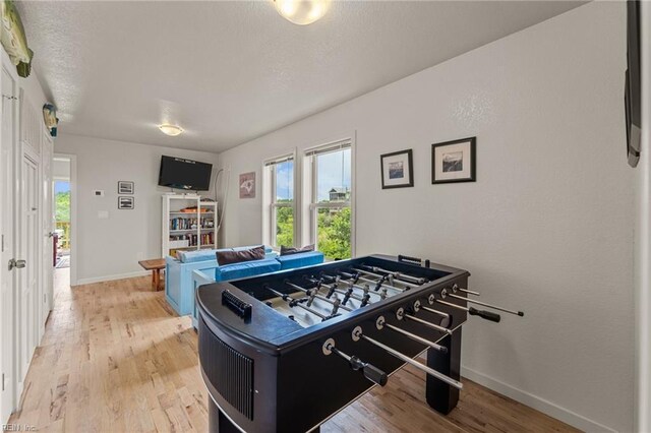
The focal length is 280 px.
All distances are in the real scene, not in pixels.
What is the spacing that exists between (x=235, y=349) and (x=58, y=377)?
212 centimetres

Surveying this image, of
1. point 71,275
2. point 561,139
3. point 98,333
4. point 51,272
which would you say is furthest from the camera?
point 71,275

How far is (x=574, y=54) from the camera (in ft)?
5.36

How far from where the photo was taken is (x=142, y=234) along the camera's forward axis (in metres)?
5.05

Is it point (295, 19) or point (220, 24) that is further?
point (220, 24)

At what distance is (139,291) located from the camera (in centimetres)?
413

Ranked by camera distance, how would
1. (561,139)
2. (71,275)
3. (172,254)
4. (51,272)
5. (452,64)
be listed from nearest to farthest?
(561,139), (452,64), (51,272), (71,275), (172,254)

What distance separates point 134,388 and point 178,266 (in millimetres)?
1433

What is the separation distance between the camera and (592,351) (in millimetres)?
1603

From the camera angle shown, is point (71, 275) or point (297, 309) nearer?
point (297, 309)

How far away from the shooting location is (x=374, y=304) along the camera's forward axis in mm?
1184

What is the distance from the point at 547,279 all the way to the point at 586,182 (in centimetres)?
61

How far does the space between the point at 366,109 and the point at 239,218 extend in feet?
10.5

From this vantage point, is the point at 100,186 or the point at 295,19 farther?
the point at 100,186

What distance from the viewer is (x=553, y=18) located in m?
1.69

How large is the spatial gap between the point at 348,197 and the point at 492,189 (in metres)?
1.48

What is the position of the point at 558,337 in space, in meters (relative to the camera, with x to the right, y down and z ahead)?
(1.41, 0.74, 1.72)

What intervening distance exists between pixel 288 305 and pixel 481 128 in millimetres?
1779

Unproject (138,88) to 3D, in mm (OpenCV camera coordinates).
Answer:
(-1753, -1199, 2660)

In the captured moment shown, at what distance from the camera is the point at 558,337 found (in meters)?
1.72

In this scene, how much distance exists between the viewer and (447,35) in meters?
1.86

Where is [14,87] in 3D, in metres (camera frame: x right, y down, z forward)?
(-1.89, -0.78, 1.72)

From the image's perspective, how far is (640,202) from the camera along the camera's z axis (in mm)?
549
